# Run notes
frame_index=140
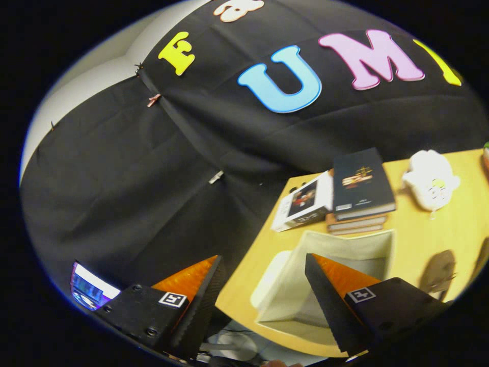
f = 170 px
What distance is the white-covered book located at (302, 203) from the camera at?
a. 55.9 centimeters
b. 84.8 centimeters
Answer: a. 55.9 centimeters
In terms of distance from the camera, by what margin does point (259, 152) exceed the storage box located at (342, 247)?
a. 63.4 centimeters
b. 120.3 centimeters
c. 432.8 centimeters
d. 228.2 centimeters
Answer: a. 63.4 centimeters
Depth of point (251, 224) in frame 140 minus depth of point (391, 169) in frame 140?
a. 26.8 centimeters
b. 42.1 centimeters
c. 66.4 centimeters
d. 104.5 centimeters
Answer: c. 66.4 centimeters
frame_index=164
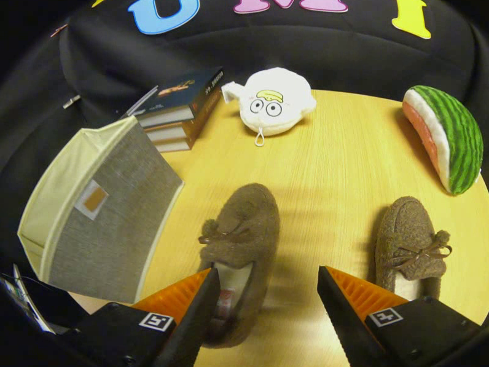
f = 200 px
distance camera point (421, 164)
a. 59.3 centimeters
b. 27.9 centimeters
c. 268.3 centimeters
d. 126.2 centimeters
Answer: b. 27.9 centimeters
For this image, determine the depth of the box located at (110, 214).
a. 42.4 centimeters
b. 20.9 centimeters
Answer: b. 20.9 centimeters
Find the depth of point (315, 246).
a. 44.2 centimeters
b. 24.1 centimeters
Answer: b. 24.1 centimeters
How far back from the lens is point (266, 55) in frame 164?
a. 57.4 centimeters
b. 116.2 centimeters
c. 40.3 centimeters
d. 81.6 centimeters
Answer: a. 57.4 centimeters
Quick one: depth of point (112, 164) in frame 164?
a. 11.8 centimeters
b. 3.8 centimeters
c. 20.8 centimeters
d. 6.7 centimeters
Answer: c. 20.8 centimeters
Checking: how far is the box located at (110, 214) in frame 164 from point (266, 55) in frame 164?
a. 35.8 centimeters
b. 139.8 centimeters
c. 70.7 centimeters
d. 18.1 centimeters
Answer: c. 70.7 centimeters
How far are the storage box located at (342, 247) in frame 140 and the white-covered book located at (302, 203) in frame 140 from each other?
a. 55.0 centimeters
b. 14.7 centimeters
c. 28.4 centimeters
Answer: c. 28.4 centimeters
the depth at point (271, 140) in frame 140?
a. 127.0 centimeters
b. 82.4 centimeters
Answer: b. 82.4 centimeters
